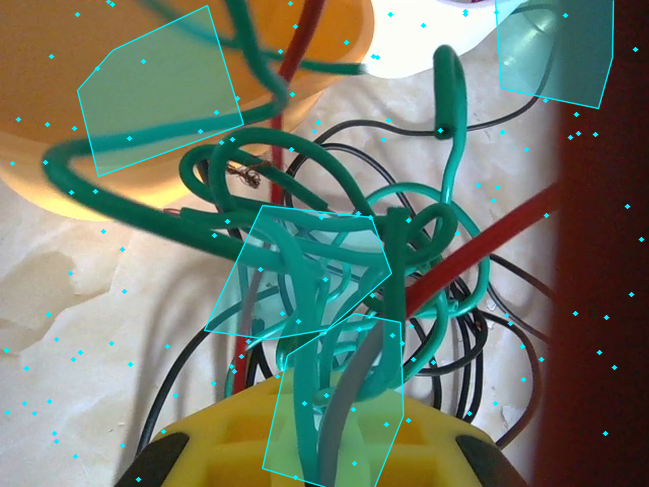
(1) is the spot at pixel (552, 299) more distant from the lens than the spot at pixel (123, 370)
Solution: yes
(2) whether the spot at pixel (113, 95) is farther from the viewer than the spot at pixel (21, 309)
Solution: yes
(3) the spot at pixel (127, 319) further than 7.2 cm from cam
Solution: yes
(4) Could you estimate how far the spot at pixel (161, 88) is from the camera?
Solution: Roughly 18.6 cm from the viewpoint.
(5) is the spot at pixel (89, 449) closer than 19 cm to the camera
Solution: yes
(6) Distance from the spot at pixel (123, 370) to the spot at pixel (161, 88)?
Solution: I get 12.7 cm.
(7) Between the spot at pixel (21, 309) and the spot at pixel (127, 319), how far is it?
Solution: Approximately 3.4 cm.
